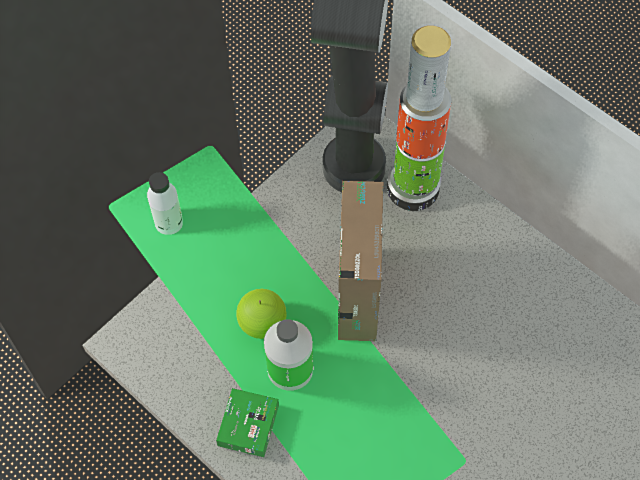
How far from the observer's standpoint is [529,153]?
1892mm

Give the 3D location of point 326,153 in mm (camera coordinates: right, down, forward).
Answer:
(11, -140, 1883)

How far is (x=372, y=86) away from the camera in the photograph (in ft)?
5.36

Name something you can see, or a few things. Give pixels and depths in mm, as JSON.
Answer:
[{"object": "can", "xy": [422, 128], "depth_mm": 1669}]

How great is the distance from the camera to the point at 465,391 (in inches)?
67.85

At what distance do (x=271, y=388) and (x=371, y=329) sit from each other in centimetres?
17.3

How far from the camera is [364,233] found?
63.46 inches

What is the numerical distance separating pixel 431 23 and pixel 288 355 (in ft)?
1.93

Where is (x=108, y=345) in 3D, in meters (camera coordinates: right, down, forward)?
(-0.321, 0.160, 1.764)

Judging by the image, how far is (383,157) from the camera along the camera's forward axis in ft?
6.16

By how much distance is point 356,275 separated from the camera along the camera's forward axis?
158.1cm

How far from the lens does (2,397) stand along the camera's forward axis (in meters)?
2.62

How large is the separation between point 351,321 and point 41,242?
2.476 ft

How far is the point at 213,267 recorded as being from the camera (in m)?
1.82

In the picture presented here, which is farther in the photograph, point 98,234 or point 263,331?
point 98,234

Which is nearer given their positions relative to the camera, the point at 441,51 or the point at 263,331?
the point at 441,51

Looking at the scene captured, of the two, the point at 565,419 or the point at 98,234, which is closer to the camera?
the point at 565,419

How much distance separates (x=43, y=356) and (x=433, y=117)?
119.4 centimetres
